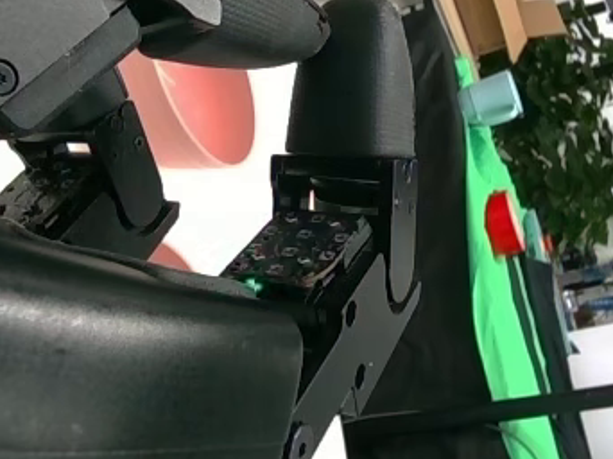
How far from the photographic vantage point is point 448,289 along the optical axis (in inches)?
41.40

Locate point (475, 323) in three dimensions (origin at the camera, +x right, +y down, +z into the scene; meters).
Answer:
(0.240, 0.132, 1.018)

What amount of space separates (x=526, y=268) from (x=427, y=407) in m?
0.540

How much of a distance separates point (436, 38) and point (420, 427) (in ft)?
2.094

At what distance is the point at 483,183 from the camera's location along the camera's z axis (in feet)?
4.018

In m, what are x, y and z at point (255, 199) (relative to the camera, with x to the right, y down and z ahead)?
(-0.041, -0.025, 0.570)

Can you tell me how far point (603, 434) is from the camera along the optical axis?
1956mm

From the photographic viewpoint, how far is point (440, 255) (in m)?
1.077

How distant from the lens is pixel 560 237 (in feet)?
10.149

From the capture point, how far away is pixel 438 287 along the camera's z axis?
3.467 feet

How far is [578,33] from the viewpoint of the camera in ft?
11.827

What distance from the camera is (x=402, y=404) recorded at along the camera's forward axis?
978 millimetres

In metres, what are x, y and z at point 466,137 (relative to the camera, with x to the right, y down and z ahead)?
(0.263, -0.152, 1.152)

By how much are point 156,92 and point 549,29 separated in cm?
215.5

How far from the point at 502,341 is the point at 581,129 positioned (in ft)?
8.488

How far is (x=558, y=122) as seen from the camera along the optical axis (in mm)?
3355
